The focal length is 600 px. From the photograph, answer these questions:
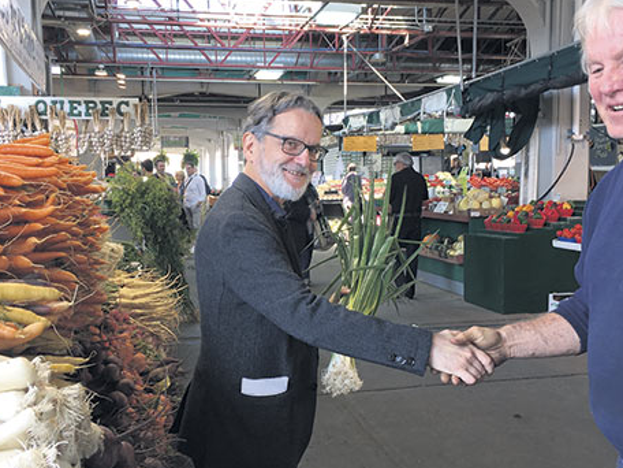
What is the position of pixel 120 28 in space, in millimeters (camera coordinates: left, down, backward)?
(4211, -4541, -13211)

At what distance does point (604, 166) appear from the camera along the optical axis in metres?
9.46

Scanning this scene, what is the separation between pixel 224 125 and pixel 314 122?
2498 cm

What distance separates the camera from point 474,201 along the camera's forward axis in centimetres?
824

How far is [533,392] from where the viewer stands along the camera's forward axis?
4.37 meters

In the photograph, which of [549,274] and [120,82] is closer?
[549,274]

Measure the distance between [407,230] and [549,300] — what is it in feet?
7.90

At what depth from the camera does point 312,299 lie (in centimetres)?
149

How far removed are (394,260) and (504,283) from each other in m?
4.34

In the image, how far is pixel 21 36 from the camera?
392 cm

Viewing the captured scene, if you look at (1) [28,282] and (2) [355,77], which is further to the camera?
(2) [355,77]

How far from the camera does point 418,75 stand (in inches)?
695

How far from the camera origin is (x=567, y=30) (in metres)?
8.93

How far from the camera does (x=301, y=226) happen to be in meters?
3.31

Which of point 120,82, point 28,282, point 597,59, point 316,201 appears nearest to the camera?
point 597,59

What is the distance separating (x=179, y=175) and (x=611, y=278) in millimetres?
13855

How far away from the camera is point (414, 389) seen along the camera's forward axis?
4.44 m

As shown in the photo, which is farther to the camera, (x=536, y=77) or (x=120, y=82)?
(x=120, y=82)

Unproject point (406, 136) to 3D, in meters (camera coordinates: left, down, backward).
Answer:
(-1.70, -1.75, -10.82)

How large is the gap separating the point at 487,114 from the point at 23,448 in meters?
8.66

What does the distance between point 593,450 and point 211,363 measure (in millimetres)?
2697

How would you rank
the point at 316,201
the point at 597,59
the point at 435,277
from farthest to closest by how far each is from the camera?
the point at 435,277, the point at 316,201, the point at 597,59

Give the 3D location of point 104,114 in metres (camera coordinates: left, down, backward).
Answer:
(1.92, -1.11, -5.53)
